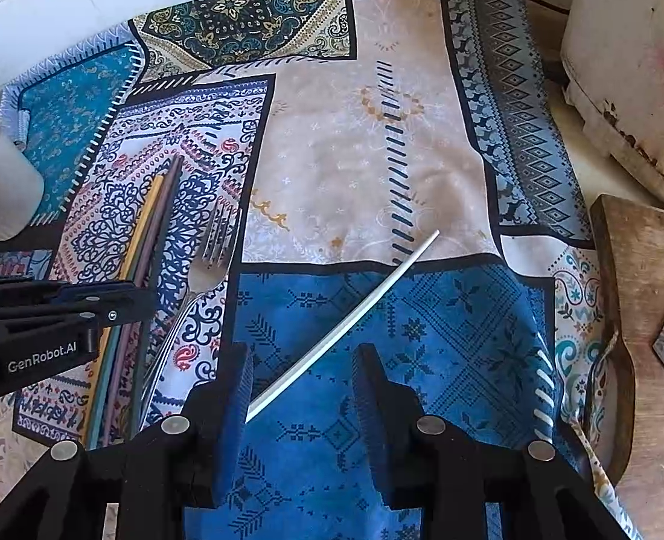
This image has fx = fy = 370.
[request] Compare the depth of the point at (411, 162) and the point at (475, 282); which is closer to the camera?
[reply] point at (475, 282)
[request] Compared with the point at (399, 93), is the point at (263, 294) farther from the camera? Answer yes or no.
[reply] No.
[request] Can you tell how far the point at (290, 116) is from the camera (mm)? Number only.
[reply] 275
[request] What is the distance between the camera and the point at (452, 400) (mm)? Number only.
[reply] 181
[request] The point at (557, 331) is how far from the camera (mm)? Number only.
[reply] 189
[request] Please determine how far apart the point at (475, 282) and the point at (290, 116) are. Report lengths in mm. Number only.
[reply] 186
